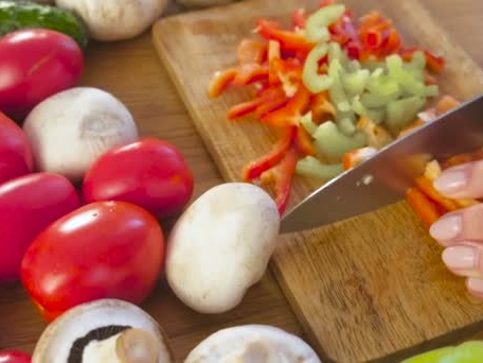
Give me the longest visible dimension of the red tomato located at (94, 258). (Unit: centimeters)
6.4

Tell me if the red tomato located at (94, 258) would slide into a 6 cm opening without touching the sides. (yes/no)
Yes

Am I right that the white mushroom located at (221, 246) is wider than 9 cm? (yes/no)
No

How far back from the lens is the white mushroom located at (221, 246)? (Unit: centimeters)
50.7

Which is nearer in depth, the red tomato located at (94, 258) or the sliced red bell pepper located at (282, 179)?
red tomato

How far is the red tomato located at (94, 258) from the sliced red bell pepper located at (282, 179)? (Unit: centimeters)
12.4

